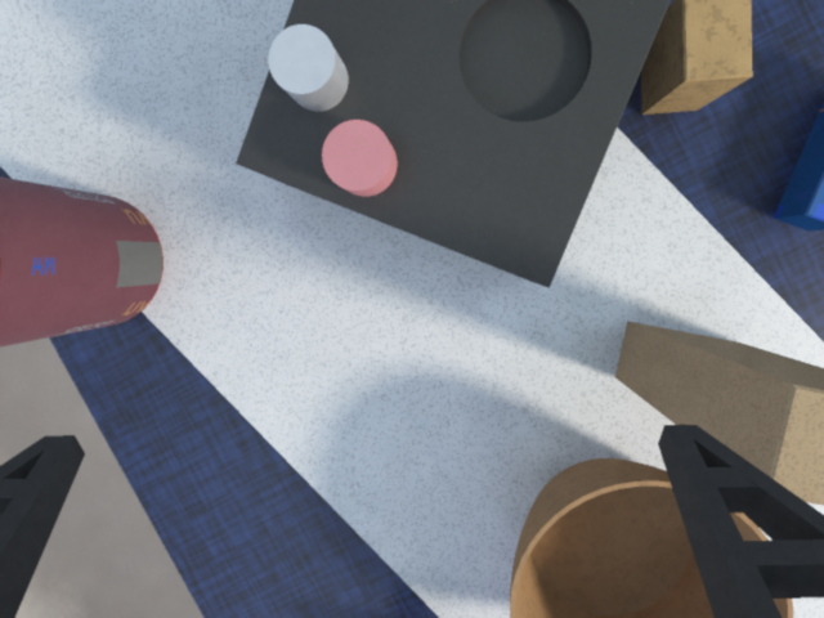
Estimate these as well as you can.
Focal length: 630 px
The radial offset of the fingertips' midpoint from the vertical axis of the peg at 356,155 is 6.8 centimeters.
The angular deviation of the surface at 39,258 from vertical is 0 degrees.
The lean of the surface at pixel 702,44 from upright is 90 degrees.
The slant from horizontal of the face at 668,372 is 90 degrees.
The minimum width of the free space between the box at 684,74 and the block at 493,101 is 0.5 centimeters.
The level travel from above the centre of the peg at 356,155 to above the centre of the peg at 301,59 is 3.6 centimeters.
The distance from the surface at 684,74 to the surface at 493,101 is 7.4 centimeters.
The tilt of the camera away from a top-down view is 6 degrees.
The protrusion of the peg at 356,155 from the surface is 2.1 centimeters.
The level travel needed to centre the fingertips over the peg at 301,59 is 10.4 centimeters.
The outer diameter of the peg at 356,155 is 2.4 centimeters.
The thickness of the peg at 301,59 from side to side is 2.3 centimeters.
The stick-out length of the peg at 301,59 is 2.6 centimeters.
